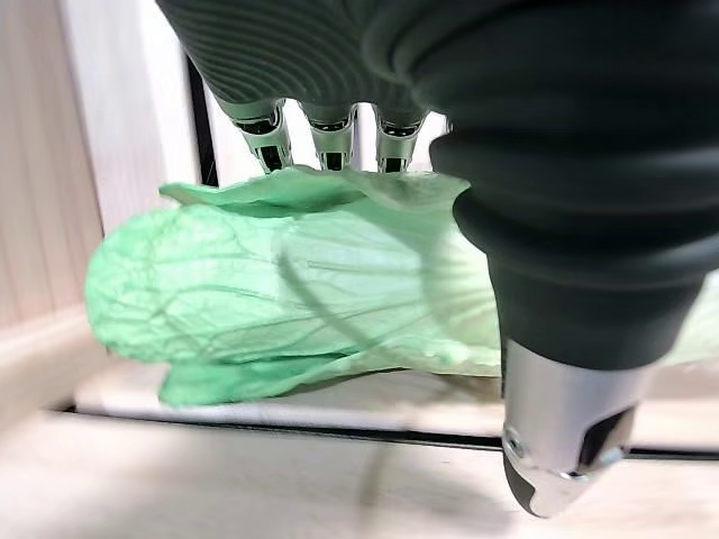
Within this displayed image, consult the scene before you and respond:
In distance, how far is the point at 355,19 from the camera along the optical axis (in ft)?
0.20

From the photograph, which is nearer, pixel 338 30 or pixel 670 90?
pixel 670 90

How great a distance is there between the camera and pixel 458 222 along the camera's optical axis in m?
0.08

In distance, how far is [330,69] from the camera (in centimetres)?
7.9

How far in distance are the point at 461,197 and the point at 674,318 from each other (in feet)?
0.14

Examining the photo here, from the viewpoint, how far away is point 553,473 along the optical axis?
6.9cm

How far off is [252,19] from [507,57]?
0.169 feet

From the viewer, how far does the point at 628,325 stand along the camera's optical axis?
4.8 cm

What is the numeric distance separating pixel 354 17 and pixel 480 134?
0.03 metres

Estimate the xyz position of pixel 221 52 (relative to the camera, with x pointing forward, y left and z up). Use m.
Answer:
(0.080, 0.033, 0.054)

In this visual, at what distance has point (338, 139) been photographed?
5.38 inches

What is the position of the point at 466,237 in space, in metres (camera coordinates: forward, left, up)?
(0.076, -0.021, 0.011)

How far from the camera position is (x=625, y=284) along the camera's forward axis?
1.81 inches

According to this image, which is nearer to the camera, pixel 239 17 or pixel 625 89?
pixel 625 89

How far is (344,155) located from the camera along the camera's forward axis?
0.464 feet

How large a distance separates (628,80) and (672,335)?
38 mm
